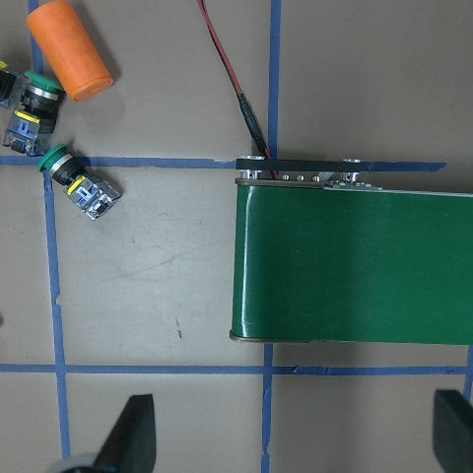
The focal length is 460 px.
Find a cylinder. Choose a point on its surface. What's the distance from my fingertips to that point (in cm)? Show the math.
Where the fingertips would meet: pixel (290, 402), depth: about 16.0 cm
Cylinder: pixel (56, 27), depth: about 42.0 cm
Forward = object depth - fingertip depth = 42.0 - 16.0 = 26.0 cm
Right of the fingertips: about -19.5 cm
Down from the fingertips: about -25.2 cm
Straight-line distance = sqrt(forward^2 + right^2 + down^2) = sqrt(26.0^2 + (-19.5)^2 + (-25.2)^2) = 41.1 cm
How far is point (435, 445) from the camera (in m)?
0.145
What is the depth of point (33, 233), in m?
0.501
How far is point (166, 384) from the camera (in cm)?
53.8
